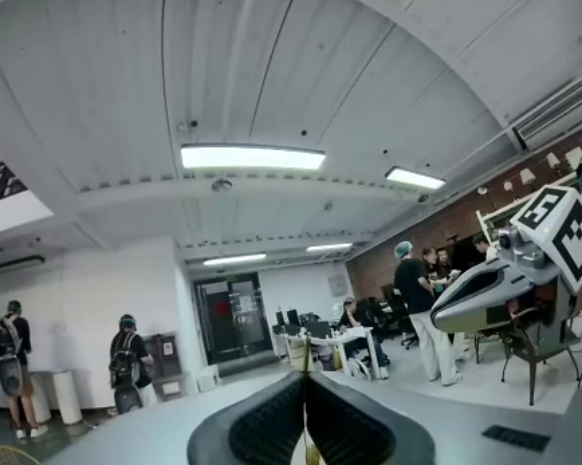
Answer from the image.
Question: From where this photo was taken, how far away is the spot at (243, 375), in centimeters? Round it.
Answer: The camera is 385 cm from the spot at (243, 375).

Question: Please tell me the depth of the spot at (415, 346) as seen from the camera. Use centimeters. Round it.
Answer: That's 305 cm.

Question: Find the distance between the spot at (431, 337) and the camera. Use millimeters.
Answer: The depth is 1747 mm.

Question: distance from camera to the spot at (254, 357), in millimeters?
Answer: Approximately 4552 mm.

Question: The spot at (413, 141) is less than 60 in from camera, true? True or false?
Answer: False.

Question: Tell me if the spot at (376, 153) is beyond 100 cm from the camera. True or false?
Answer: True.

